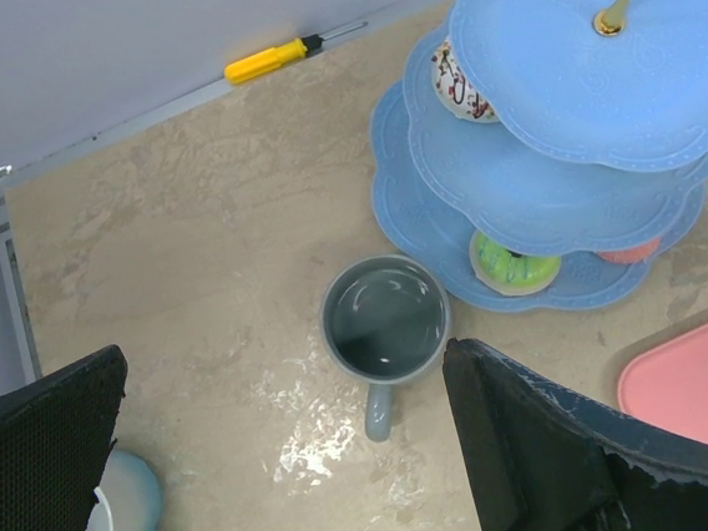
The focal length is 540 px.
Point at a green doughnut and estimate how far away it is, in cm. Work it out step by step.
Location: (516, 274)
Edge pixels: (470, 256), (550, 281)
Span in the image = √((550 − 470)² + (281 − 256)²) = 84 px
True span ≈ 6.1 cm
Depth = focal length × true span ÷ span in the image = 540 × 6.1 ÷ 84 = 39.2 cm
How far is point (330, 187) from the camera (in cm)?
48.2
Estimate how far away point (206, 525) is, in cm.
44.9
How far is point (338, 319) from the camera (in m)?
0.405
